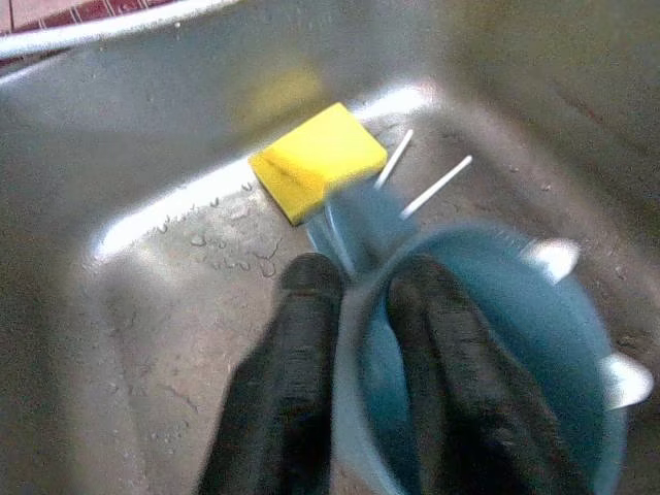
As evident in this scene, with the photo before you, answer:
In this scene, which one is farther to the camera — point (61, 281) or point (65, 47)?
point (61, 281)

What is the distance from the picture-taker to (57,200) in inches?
10.48

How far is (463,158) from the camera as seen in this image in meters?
0.327

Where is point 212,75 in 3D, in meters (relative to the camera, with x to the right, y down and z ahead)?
(-0.075, -0.109, 0.267)

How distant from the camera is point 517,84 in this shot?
0.306 metres

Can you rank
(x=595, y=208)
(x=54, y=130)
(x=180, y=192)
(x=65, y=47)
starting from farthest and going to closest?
(x=180, y=192) > (x=595, y=208) > (x=54, y=130) > (x=65, y=47)

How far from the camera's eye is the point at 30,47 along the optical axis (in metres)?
0.218

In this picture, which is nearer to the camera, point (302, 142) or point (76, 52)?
point (76, 52)

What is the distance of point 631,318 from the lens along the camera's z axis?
0.843 feet

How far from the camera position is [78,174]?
26.8 centimetres

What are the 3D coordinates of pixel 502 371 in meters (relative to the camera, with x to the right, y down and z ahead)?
(0.026, 0.019, 0.063)

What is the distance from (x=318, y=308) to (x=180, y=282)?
260mm

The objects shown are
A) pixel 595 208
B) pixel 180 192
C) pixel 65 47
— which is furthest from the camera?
pixel 180 192

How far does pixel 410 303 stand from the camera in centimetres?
8.3

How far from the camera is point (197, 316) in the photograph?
0.300 metres

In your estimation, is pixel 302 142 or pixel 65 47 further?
pixel 302 142

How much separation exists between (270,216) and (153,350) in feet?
0.417

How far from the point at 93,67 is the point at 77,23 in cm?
2.2

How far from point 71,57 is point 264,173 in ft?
0.462

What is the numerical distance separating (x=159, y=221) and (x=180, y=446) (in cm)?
15.9

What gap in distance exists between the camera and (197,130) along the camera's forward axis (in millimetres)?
293

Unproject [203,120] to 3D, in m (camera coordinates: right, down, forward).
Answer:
(-0.088, -0.088, 0.289)

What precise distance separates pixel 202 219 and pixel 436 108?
8.31 inches
